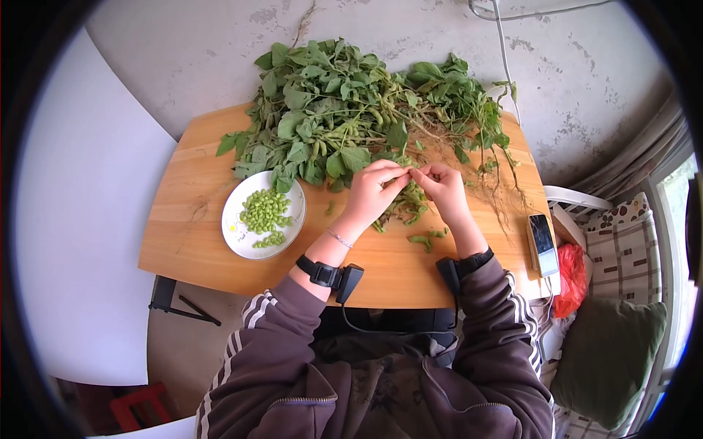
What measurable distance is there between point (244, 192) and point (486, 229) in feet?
1.811

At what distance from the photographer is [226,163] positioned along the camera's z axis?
1.692ft

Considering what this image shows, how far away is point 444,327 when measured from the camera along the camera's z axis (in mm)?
512

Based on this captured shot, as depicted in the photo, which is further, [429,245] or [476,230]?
[429,245]

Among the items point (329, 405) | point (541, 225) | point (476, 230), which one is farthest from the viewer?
point (541, 225)

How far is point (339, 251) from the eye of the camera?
0.364 meters

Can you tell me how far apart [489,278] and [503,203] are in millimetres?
227

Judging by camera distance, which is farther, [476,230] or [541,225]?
[541,225]

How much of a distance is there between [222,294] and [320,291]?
945 mm

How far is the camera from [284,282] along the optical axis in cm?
35.0

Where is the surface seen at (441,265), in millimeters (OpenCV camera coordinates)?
(146, 64, 387)

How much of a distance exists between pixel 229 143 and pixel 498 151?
2.468 feet

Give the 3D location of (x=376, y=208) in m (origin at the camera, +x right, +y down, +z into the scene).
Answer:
(0.024, -0.034, 0.358)

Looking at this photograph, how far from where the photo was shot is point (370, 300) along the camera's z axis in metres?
0.395

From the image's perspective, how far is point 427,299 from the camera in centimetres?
39.8

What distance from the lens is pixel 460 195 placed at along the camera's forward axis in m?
0.347

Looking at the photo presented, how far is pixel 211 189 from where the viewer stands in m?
0.480

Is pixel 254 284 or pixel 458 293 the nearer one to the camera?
pixel 458 293

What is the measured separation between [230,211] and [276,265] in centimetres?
16.8

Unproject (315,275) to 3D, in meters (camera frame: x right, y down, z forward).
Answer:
(-0.072, 0.072, 0.349)

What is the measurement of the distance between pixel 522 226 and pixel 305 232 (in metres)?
0.496

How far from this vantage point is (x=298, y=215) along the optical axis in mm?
449

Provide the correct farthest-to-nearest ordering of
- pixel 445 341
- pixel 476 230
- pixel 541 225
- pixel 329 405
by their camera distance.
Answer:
pixel 445 341
pixel 541 225
pixel 476 230
pixel 329 405
